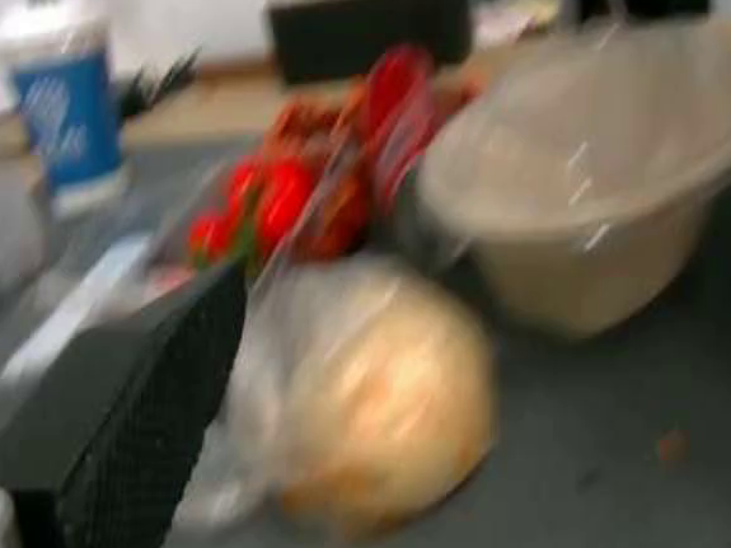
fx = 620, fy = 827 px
What is the distance between the camera and the spot at column 334, row 212?
[A] 77.3 centimeters
[B] 39.7 centimeters
[C] 150.6 centimeters
-> B
Taking depth into account, what's the distance between the spot at column 657, row 369 and the spot at column 33, row 350?
[A] 36.0 centimeters
[B] 53.2 centimeters
[C] 24.3 centimeters
-> A
So how far away from us is the spot at column 33, row 350 in this picture?
[A] 40.8 centimeters
[B] 131.5 centimeters
[C] 236.3 centimeters
[D] 73.2 centimeters
-> A
How distant is the spot at column 431, row 38 from the spot at column 334, row 212?
[A] 8.6 centimeters
[B] 13.6 centimeters
[C] 21.6 centimeters
[D] 34.3 centimeters
-> D
Let me know the depth of the spot at column 78, row 247.
[A] 103.7 centimeters
[B] 23.8 centimeters
[C] 11.4 centimeters
[D] 49.7 centimeters
-> D
Between the spot at column 596, row 125 and the spot at column 431, row 38, what's closest to the camera?
[A] the spot at column 596, row 125
[B] the spot at column 431, row 38
-> A
If you measured straight from the spot at column 332, row 70 to the spot at column 596, row 125 with a ruler, what would you get?
[A] 46.1 centimeters
[B] 20.7 centimeters
[C] 30.9 centimeters
[D] 68.8 centimeters
-> A
What distance separates the spot at column 657, row 369 from the camera?
[A] 10.6 centimeters
[B] 25.6 centimeters
[C] 16.5 centimeters
-> B
